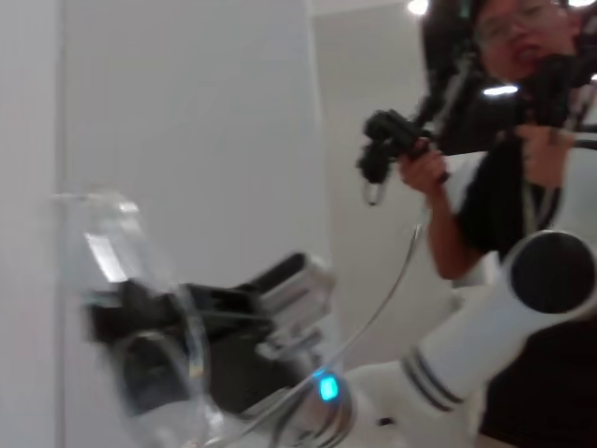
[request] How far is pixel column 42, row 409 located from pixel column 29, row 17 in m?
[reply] 0.522
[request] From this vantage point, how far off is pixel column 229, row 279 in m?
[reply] 0.786
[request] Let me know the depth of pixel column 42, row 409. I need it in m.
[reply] 0.718
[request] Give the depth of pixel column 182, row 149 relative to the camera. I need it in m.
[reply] 0.821
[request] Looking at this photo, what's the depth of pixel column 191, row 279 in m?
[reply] 0.789
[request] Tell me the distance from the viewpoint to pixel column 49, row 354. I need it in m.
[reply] 0.743
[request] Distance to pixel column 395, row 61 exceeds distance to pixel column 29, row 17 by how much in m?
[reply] 1.098
